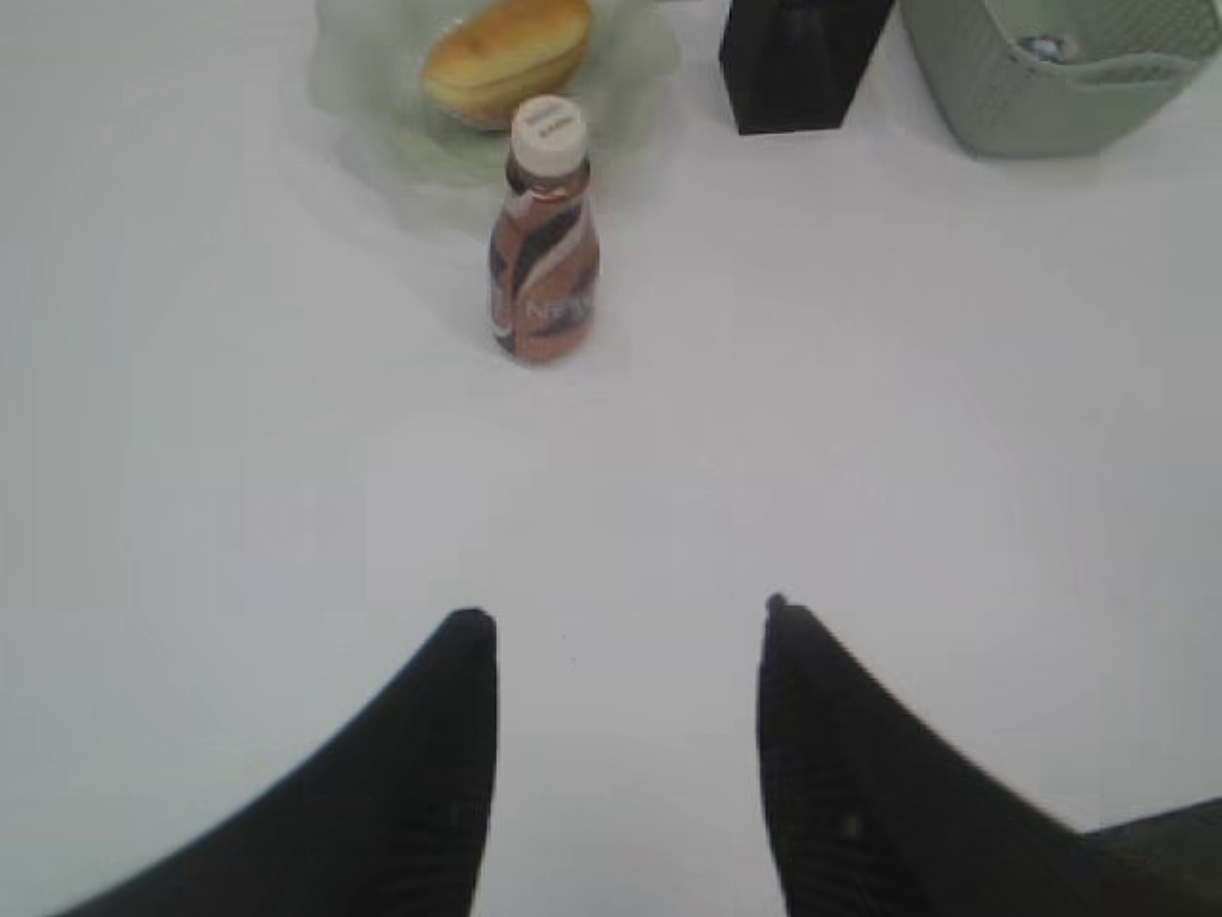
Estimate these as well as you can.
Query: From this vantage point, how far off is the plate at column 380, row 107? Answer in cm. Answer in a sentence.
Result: The distance between the lens and the plate at column 380, row 107 is 58 cm.
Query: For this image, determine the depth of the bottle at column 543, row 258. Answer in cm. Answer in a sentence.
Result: The bottle at column 543, row 258 lies at roughly 45 cm from the camera.
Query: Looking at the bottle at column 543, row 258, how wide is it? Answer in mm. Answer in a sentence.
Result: The real width of the bottle at column 543, row 258 is roughly 50 mm.
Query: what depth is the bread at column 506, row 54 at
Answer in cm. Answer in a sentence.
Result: From the lens, the bread at column 506, row 54 is about 54 cm away.
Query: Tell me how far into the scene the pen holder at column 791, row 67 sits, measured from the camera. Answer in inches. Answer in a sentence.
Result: The z-distance from the camera to the pen holder at column 791, row 67 is 22 in.
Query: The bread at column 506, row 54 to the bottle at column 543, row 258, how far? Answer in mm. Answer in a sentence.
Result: The Euclidean distance from the bread at column 506, row 54 to the bottle at column 543, row 258 measures 159 mm.
